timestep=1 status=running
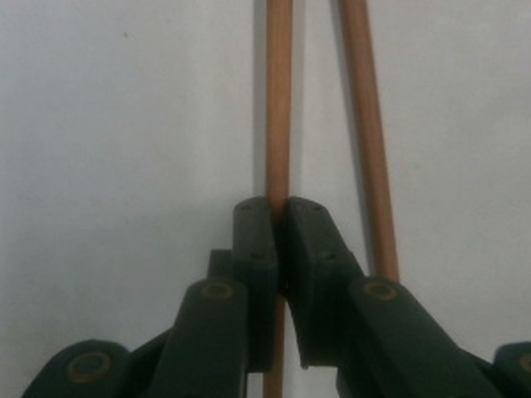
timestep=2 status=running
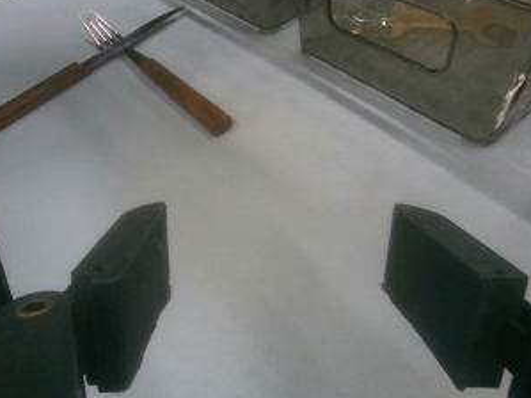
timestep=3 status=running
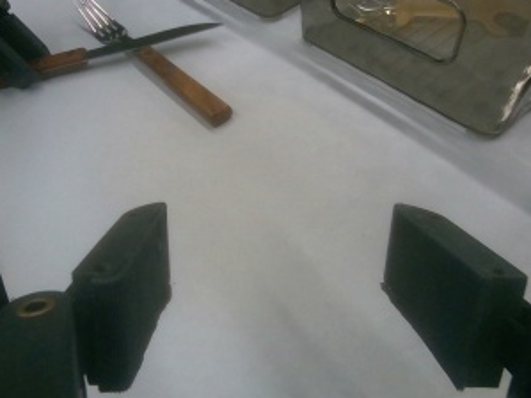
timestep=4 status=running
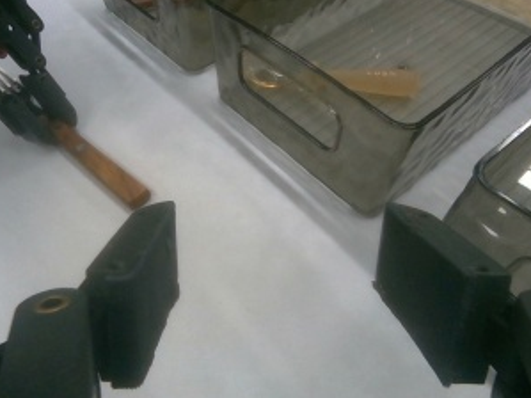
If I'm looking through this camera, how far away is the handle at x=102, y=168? 24.1 centimetres.
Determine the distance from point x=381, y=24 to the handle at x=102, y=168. 26.7 centimetres.
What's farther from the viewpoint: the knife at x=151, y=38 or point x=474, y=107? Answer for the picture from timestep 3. The knife at x=151, y=38.
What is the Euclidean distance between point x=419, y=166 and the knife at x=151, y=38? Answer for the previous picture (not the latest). 21.4 centimetres.
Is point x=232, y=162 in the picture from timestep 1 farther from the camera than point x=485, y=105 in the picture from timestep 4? Nope.
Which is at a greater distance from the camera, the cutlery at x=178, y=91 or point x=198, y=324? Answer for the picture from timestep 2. The cutlery at x=178, y=91.
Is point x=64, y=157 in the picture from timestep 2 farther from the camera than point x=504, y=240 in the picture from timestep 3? Yep.
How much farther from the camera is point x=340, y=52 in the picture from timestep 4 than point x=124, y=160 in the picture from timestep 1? 21.5 centimetres.
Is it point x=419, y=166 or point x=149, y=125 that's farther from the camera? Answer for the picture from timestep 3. Point x=149, y=125.
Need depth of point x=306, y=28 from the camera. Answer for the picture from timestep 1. 11.1 centimetres.
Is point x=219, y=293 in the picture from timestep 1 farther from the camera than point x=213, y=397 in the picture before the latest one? Nope.
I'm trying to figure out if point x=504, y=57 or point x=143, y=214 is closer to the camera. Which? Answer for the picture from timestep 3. Point x=143, y=214.
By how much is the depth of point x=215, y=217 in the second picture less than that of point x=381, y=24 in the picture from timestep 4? 14.1 centimetres.
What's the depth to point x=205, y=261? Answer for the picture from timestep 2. 19.1 centimetres.
